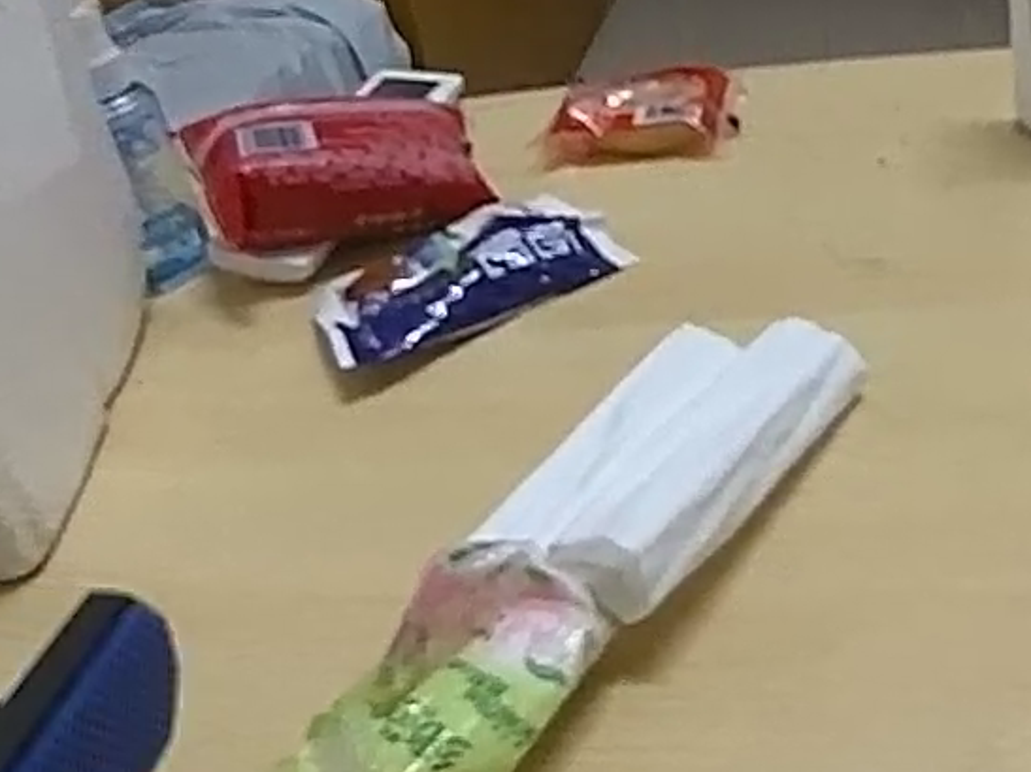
The length of the red pack at pixel <351, 168> is what (inches)?

About 4 in.

If I'm looking through this camera, how far away is the blue packet at pixel <498, 260> (inches)?

About 16 in.

Estimate depth: the red pack at pixel <351, 168>. (Unit: inches)

About 17 in.

How far does the camera sit from the small orange packet at pixel <687, 108> (inches)?

About 20 in.

